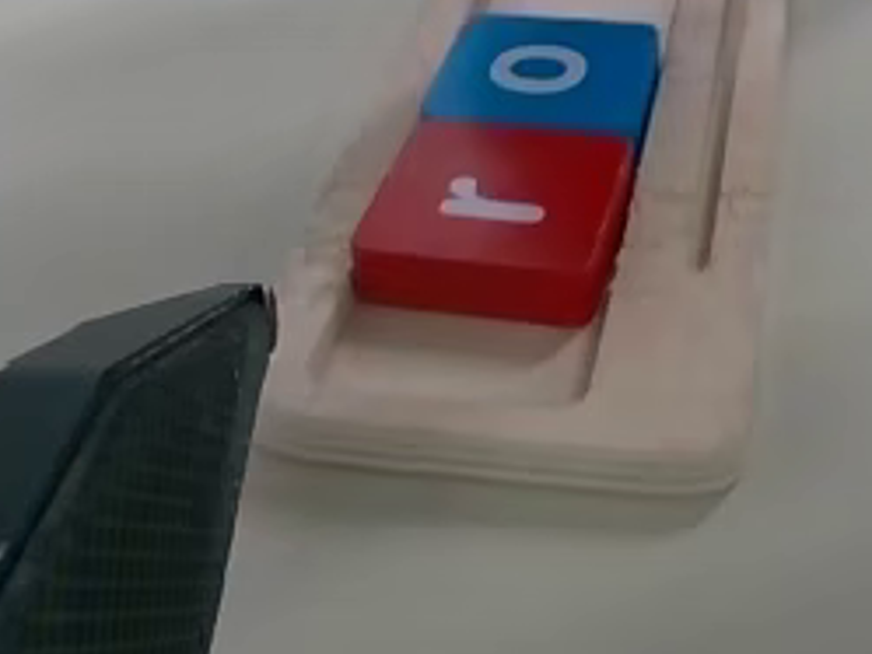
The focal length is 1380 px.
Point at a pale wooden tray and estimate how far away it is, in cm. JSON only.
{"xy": [628, 403], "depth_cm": 14.3}
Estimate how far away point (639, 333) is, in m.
0.15
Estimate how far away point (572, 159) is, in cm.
17.5
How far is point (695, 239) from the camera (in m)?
0.17
